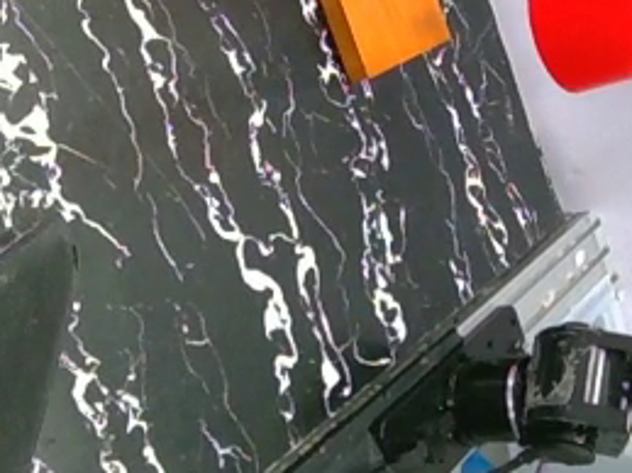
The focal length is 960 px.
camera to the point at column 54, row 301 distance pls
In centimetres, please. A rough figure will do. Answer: 15 centimetres from the camera.
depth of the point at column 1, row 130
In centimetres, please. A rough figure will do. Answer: I'd say 49 centimetres.
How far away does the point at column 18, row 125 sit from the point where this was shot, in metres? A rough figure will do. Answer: Close to 0.50 metres.
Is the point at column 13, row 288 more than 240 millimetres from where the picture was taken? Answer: no
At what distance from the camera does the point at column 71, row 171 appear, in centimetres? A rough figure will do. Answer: Around 52 centimetres.
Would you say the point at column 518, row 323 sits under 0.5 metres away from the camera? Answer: no
